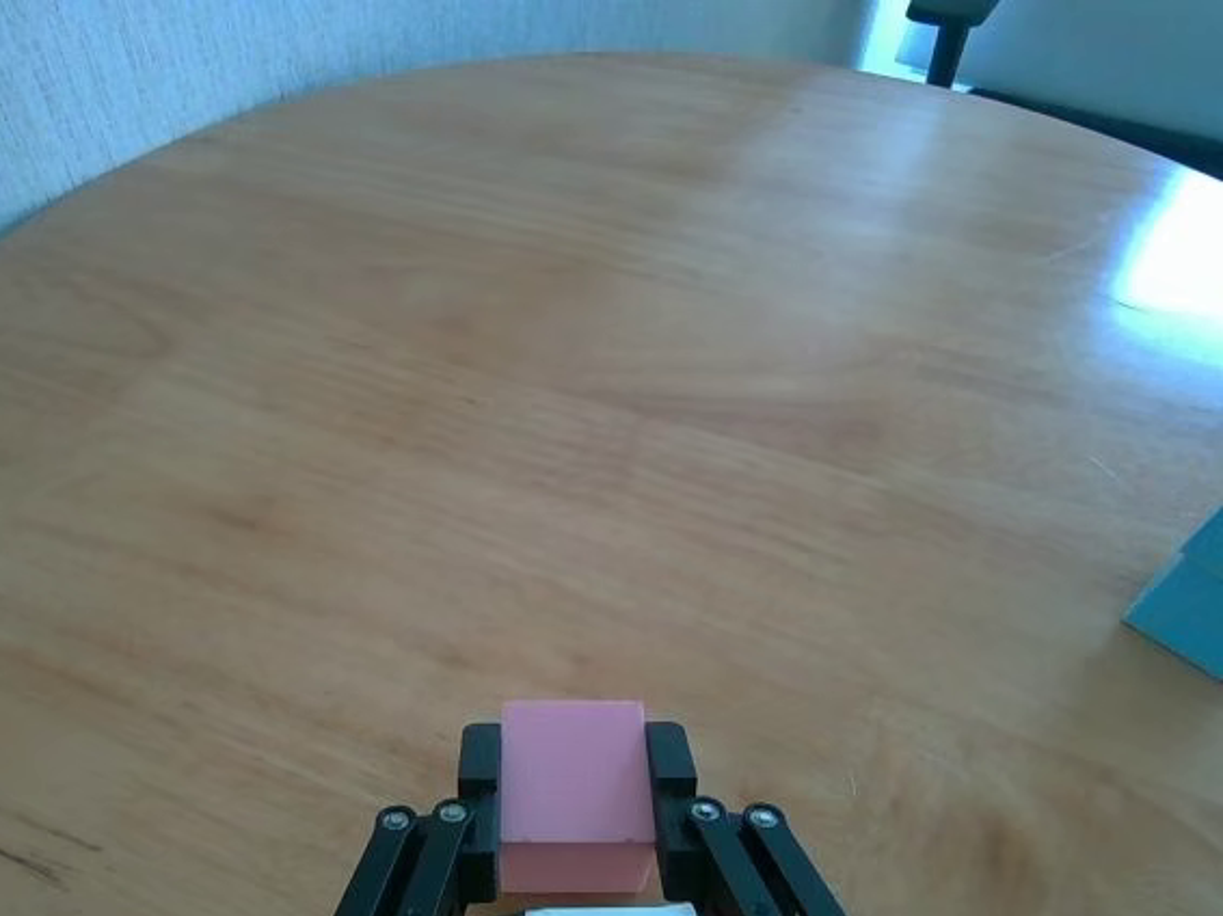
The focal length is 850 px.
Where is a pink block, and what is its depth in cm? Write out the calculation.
Location: (571, 783)
Endpoints: (576, 701), (576, 891)
Span in the image = 891 - 701 = 190 px
True span ≈ 3.8 cm
Depth = focal length * true span / span in the image = 850 * 3.8 / 190 = 17.0 cm
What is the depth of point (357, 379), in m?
0.29
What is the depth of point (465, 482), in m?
0.26
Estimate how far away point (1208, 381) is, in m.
0.29
